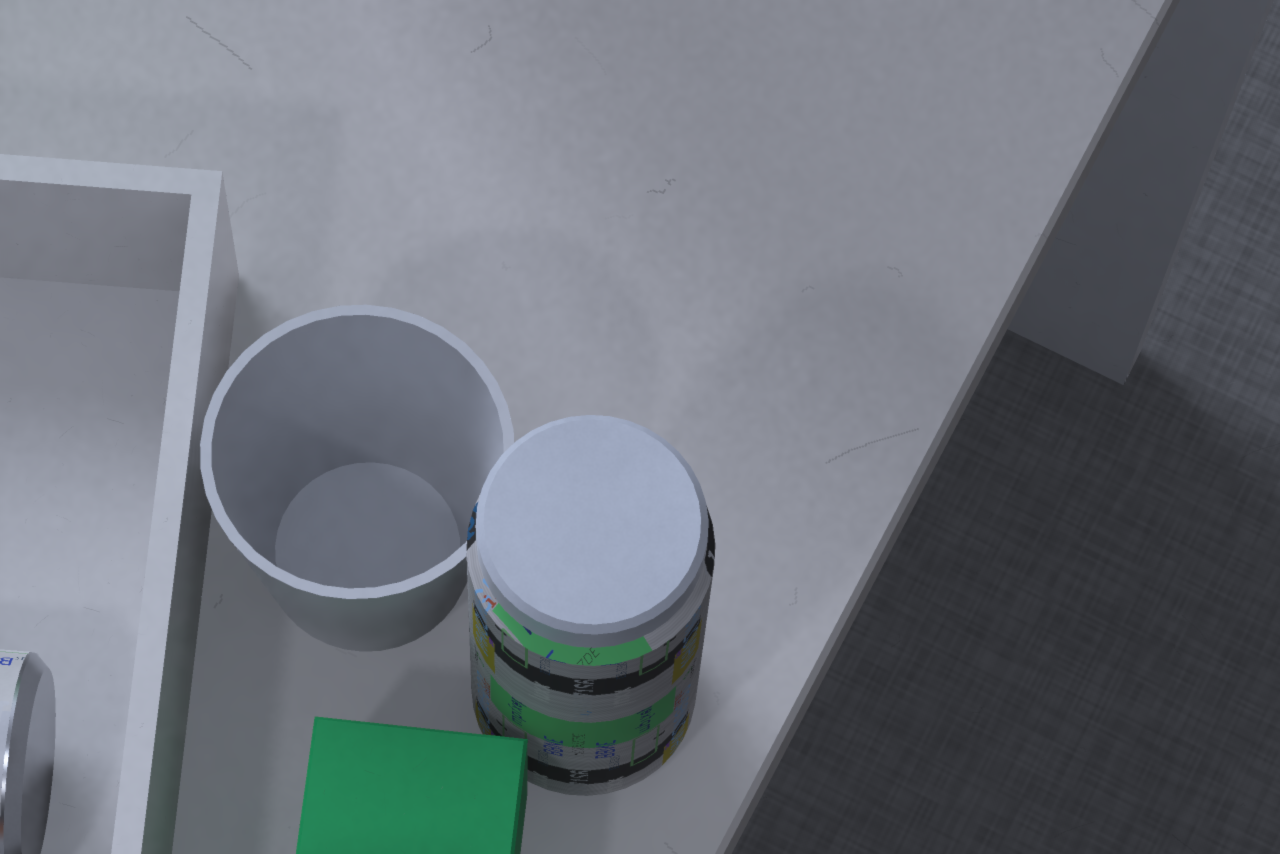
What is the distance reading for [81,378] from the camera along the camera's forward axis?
1209 mm

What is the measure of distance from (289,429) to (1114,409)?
86.5 cm

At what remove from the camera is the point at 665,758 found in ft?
3.823

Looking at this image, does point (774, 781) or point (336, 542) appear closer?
point (336, 542)

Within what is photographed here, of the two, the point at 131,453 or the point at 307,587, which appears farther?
the point at 131,453

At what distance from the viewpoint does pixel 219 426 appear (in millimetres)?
1121

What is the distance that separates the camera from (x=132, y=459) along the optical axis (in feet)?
3.939

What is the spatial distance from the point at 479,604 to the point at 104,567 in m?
0.171

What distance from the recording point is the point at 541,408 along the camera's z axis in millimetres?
1213

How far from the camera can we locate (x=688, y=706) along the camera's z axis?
1.145 meters

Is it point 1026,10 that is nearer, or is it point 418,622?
point 418,622

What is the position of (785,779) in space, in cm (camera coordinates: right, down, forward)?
(6.7, 16.3, 189.9)

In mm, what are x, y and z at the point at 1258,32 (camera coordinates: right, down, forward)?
(246, -157, 1635)

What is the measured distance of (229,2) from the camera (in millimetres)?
1258

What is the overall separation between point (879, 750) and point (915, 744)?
0.017 m

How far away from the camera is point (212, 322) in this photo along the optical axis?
1.161 m

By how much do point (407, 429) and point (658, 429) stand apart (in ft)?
0.259
